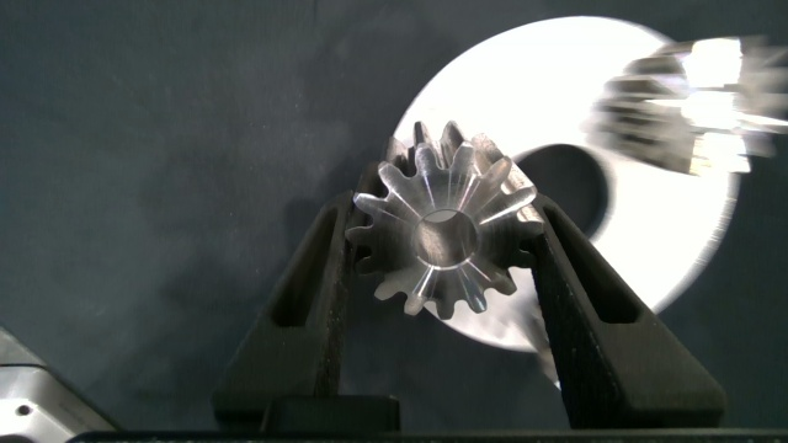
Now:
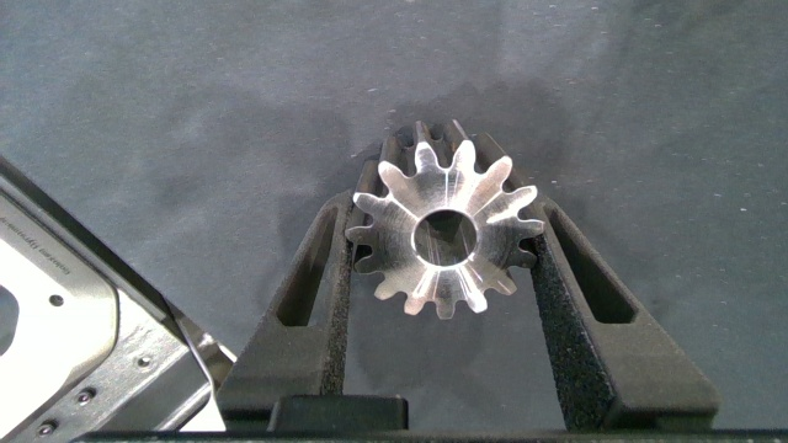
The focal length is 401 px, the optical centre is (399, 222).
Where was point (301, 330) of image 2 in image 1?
on the gripper
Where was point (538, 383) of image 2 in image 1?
out of view
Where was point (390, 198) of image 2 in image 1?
moved
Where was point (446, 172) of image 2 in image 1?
moved
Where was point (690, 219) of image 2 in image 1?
out of view
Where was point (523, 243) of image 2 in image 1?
on the gripper
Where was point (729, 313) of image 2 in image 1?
out of view
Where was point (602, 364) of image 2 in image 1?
on the gripper
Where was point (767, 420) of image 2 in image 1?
out of view
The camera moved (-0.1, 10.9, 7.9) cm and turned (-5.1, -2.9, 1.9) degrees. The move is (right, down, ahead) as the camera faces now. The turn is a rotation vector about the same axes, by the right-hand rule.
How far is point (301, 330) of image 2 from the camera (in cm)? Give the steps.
In image 1: it moves with the camera, so can't triangulate
Depth ≈ 7.4 cm
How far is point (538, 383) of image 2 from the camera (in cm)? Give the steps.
In image 1: out of view, so can't triangulate
Depth ≈ 17.3 cm
